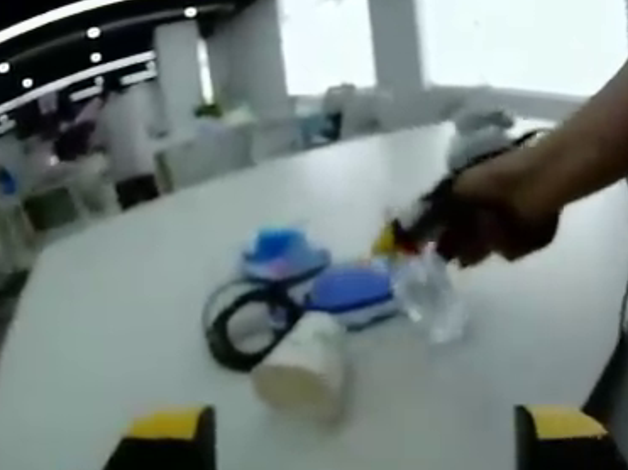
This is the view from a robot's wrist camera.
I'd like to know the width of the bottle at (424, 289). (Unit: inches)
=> 2.1
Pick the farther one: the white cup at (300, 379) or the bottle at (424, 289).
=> bottle
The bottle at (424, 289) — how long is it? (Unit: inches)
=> 3.9
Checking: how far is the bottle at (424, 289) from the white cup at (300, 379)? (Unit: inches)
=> 6.2
